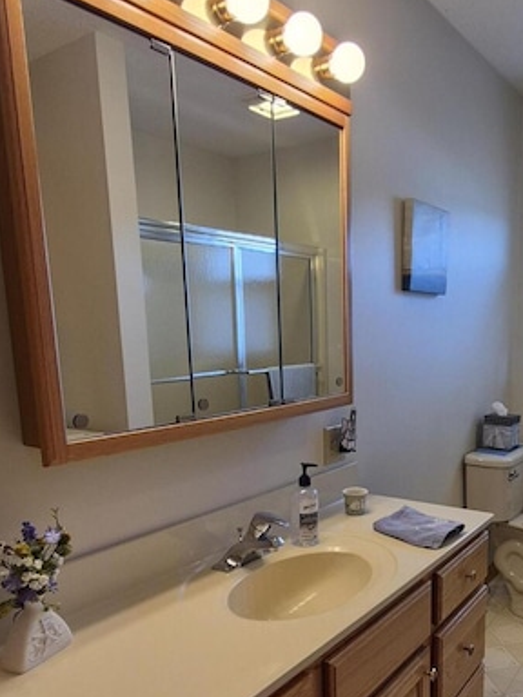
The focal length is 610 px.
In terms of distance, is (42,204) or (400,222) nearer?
(42,204)

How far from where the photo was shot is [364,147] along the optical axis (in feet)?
6.33

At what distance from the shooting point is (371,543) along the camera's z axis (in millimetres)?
1408

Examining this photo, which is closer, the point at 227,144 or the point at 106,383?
the point at 106,383

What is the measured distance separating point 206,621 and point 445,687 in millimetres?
742

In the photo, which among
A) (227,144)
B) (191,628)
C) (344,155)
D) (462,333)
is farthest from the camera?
(462,333)

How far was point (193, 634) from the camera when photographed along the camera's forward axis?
40.4 inches

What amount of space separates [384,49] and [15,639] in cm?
191

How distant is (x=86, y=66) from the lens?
1.20m

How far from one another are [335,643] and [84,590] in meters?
0.48

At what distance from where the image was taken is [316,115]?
164 cm

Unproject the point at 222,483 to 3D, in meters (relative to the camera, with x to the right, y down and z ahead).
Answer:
(-0.08, 0.33, 1.43)

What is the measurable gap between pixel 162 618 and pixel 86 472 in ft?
1.00

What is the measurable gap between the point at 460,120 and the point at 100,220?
1.80 meters

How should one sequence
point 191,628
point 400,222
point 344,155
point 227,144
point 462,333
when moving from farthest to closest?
point 462,333
point 400,222
point 344,155
point 227,144
point 191,628

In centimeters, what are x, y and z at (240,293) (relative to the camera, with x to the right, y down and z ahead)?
(-3, -12, 149)

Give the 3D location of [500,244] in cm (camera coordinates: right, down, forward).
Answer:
(116, -48, 284)

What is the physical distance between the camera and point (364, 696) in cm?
108

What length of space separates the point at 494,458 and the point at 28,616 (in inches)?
81.0

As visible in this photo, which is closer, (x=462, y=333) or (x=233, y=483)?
(x=233, y=483)

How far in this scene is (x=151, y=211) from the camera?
1.30 m

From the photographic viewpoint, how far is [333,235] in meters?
1.73

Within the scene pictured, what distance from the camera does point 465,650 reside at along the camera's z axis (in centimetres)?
148
